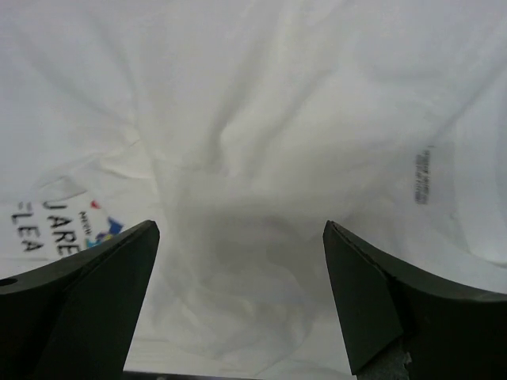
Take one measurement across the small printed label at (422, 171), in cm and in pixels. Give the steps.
Physical span ≈ 3.6 cm
Opposite edges: (421, 203), (423, 150)
Span in the image = √((423 - 421)² + (203 - 150)²) = 53 px
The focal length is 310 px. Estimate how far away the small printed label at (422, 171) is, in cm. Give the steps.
Depth = focal length · physical span / span in the image = 310 · 3.6 / 53 = 21.1 cm
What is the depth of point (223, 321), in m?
0.26
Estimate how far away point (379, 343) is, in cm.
8.7
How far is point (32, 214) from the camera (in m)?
0.26
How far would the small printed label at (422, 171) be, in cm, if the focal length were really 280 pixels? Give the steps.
Depth = focal length · physical span / span in the image = 280 · 3.6 / 53 = 19.0 cm
